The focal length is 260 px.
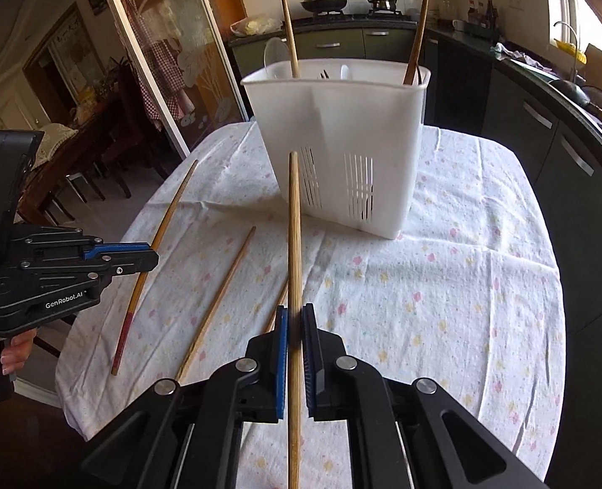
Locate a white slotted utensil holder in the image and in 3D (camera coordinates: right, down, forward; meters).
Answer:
(342,144), at (0.032, -0.077, 0.186)

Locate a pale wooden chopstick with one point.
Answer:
(295,227)

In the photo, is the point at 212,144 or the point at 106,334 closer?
the point at 106,334

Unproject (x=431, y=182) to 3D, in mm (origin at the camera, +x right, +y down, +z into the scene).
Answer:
(164, -79, 291)

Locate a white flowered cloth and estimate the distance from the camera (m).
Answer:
(459, 290), 0.205 m

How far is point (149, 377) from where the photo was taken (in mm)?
201

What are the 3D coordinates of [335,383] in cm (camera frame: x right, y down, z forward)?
(1.1, 4.1, 6.8)

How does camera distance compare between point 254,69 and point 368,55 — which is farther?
point 254,69

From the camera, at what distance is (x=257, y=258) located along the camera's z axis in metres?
0.266

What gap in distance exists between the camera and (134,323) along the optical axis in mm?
242

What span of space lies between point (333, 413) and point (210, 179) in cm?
38.1

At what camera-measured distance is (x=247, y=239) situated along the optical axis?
0.281 metres

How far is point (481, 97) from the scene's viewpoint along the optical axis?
69.9cm

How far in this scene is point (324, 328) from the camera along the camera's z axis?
0.690ft

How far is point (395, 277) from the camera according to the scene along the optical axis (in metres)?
0.225

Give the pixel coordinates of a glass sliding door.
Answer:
[158,59]

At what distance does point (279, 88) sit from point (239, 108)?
1760 millimetres

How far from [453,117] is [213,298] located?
1.387 metres

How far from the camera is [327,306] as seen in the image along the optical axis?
0.728ft

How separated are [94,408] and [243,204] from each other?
321mm
